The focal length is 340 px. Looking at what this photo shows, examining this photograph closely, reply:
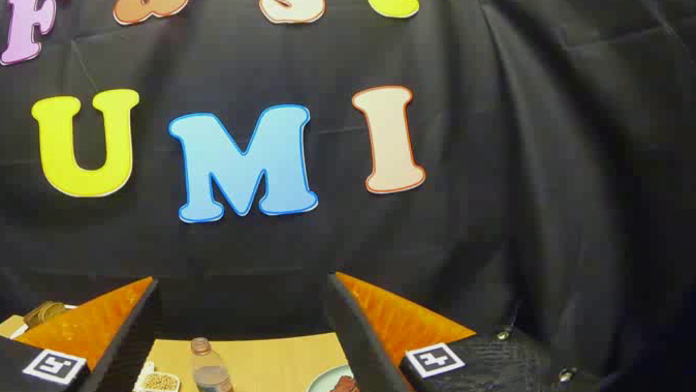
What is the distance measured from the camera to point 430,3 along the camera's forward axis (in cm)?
89.0

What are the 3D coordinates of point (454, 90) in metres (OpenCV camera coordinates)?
(0.330, -0.321, 0.903)

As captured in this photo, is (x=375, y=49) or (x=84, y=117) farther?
(x=375, y=49)

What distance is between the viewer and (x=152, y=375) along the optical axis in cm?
53.1

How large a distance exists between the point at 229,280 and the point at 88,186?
1.515ft

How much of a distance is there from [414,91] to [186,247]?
76.4 cm

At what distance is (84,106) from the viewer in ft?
2.07

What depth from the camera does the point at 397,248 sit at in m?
0.89

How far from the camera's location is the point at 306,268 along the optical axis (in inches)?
33.46

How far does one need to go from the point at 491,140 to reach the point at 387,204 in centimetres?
38.0

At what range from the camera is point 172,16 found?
26.75 inches

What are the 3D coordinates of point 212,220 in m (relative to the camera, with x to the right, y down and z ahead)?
(-0.326, 0.076, 0.774)

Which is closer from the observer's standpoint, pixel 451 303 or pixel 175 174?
pixel 175 174

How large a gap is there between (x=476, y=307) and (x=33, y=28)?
1659 mm

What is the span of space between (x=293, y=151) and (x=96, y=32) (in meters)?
0.67

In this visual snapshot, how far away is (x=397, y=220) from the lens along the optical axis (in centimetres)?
88.5

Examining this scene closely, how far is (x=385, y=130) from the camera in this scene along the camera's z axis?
0.86 meters

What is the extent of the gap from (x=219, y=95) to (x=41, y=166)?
549mm

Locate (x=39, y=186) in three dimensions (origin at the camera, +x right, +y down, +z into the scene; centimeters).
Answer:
(-79.6, 1.3, 60.9)

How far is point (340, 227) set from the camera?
33.75 inches
